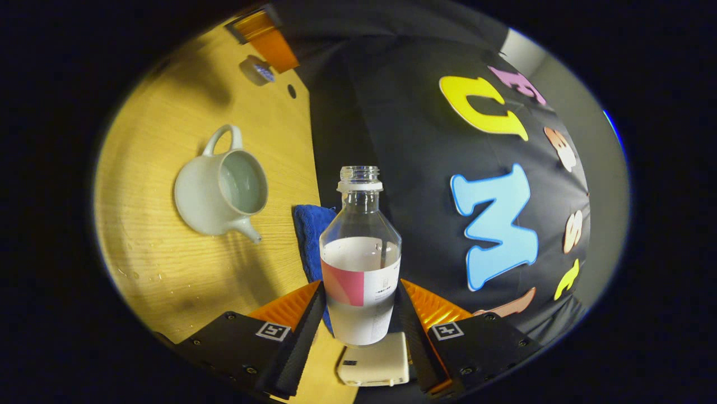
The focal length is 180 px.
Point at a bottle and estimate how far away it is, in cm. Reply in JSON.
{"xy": [361, 264], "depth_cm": 9.8}
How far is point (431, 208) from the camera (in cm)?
41.3
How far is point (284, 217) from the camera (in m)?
0.310
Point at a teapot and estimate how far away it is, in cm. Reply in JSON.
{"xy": [219, 194], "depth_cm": 9.0}
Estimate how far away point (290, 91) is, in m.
0.411
